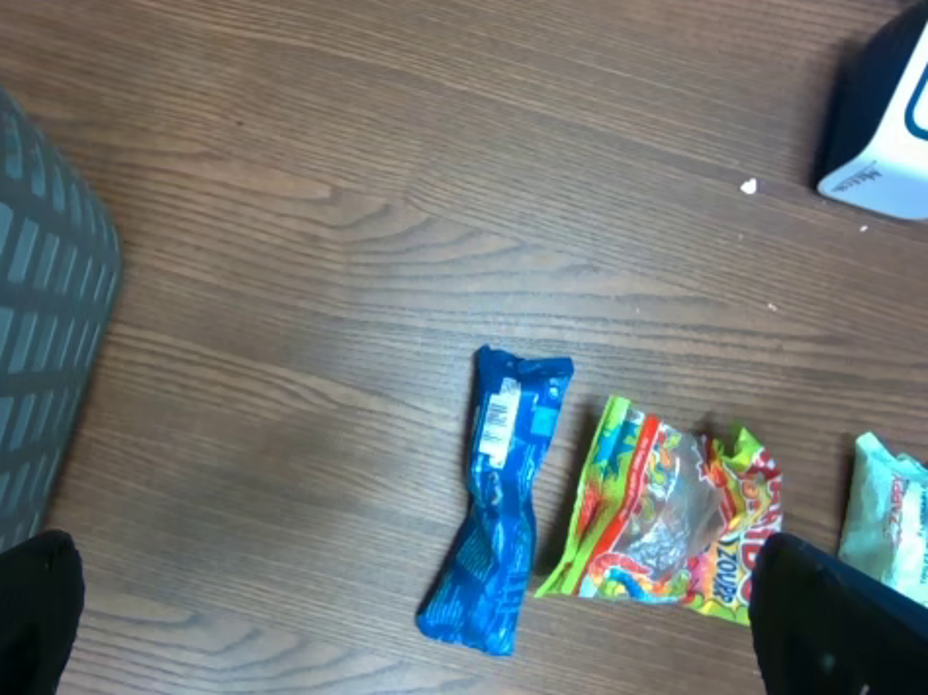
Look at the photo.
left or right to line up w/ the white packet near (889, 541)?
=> right
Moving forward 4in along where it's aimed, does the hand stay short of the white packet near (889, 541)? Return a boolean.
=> true
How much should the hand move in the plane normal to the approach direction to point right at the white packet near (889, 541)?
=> 12.0in to the right; 8.4in down
